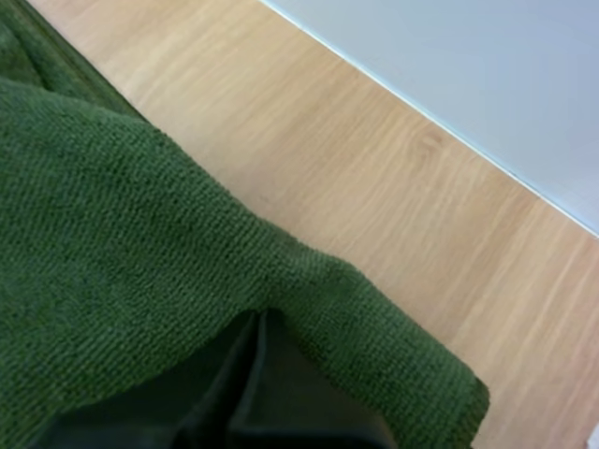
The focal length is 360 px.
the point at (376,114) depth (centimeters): 16.1
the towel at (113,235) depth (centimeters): 12.4
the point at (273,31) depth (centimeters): 17.5
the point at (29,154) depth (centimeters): 12.9
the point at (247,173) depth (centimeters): 15.0
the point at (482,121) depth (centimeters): 15.6
